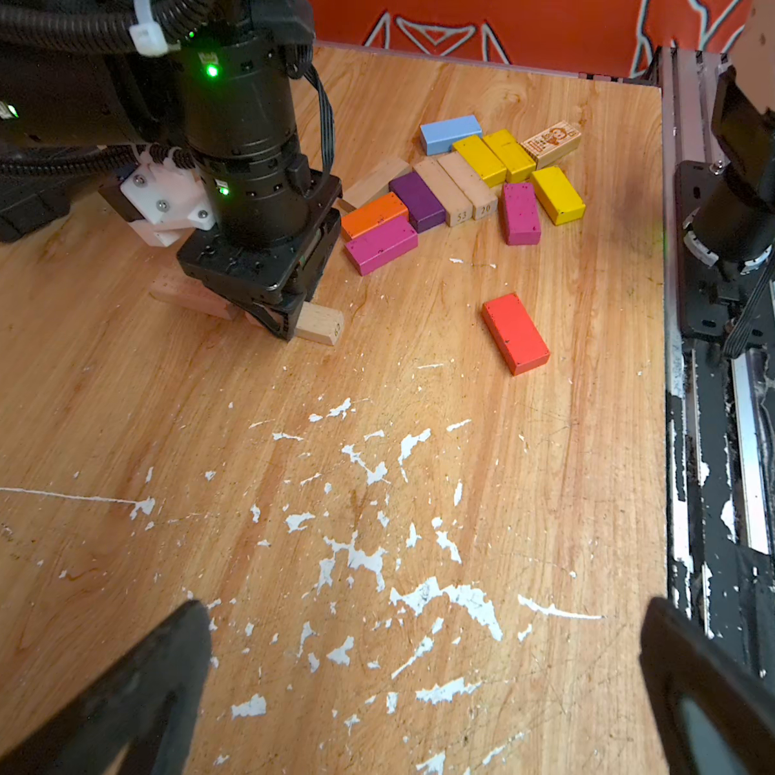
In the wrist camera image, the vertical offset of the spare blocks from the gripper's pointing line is 53 mm up.
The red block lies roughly 269 mm from the fingertips.
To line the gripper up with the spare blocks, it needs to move 44 mm right.
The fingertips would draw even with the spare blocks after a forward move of 392 mm.
